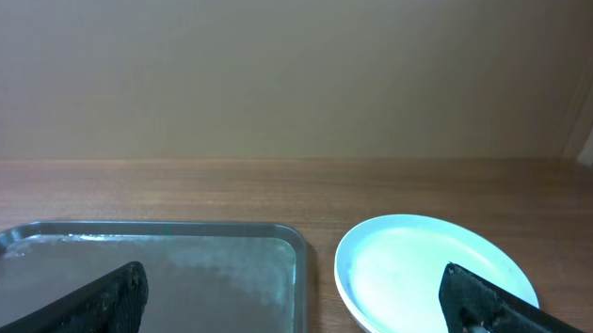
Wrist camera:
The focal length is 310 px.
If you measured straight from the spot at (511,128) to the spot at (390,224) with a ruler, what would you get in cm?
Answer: 40.9 centimetres.
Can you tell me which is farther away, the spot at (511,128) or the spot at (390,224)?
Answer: The spot at (511,128).
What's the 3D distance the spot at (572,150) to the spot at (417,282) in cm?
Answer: 55.6 centimetres.
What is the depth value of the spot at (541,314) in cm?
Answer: 6.4 centimetres.
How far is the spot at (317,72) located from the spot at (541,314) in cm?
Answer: 54.1 centimetres.
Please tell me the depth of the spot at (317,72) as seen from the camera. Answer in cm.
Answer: 56.5 centimetres.
